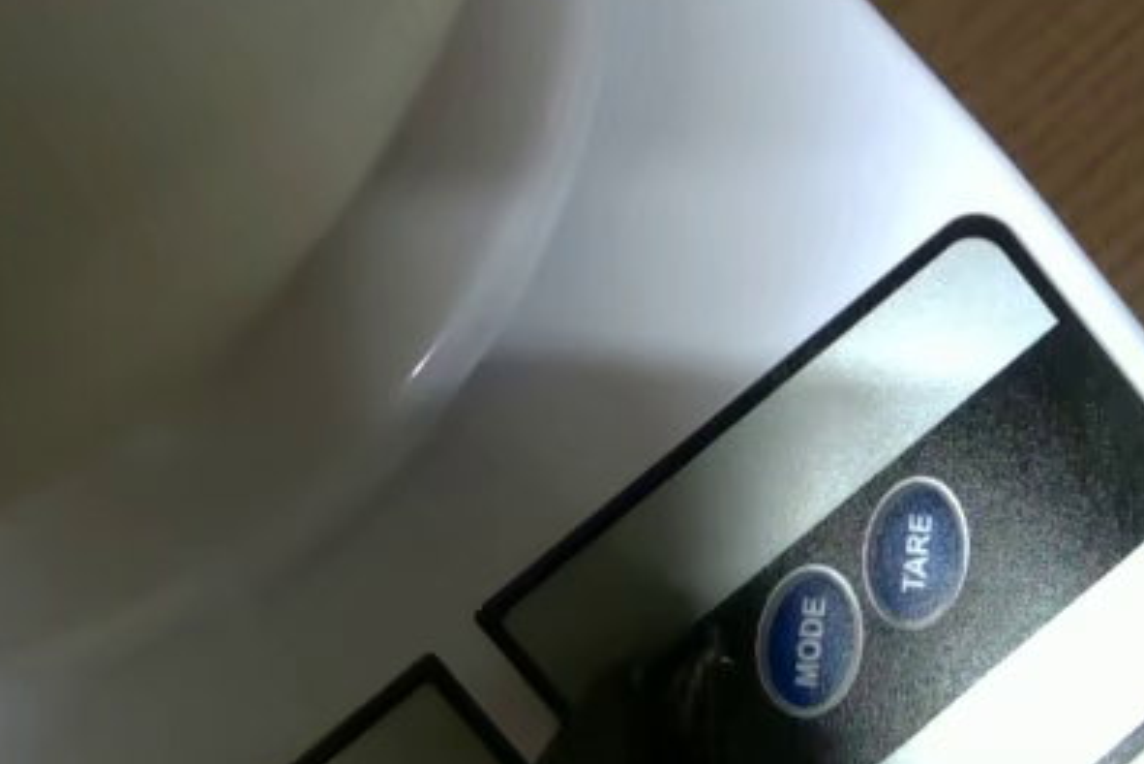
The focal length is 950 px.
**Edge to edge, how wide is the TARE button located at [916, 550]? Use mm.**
Approx. 11 millimeters

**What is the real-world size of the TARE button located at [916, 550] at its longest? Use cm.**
Approx. 1.5 centimeters

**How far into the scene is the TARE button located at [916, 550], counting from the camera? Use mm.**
Approx. 96 millimeters

